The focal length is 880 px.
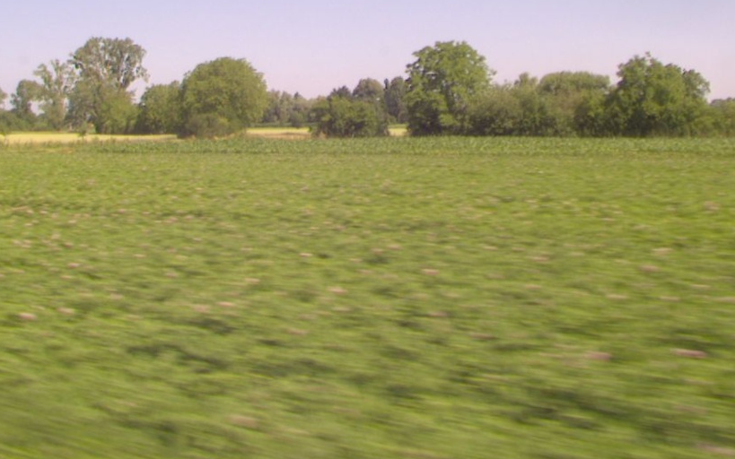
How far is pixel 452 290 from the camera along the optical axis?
9029 millimetres

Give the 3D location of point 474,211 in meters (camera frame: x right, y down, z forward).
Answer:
(2.29, -0.40, 19.46)

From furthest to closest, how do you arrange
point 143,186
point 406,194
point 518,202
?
point 143,186 > point 406,194 > point 518,202

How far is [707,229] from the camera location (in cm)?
1652

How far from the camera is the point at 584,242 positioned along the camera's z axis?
14.4 metres

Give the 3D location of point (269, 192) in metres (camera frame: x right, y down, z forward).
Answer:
(-2.91, -1.06, 25.88)

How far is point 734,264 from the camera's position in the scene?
13.3 metres

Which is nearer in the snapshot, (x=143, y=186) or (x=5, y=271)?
(x=5, y=271)

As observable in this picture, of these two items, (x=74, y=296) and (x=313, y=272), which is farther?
(x=313, y=272)

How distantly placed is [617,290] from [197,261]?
4894mm

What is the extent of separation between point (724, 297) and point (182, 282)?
574 cm

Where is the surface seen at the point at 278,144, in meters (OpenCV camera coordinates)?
(-7.86, -7.11, 76.27)

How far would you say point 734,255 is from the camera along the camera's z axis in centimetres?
1337

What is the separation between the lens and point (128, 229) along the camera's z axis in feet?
48.9

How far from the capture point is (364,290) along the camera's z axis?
939cm

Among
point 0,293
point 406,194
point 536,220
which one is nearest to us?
point 0,293

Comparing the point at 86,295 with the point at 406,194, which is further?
the point at 406,194

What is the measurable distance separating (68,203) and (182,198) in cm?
316

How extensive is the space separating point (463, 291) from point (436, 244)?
5.79 m

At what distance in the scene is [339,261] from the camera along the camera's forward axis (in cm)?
1217

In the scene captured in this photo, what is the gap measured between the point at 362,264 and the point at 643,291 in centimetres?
337

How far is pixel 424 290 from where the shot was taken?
926cm

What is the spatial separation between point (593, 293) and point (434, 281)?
1.92m
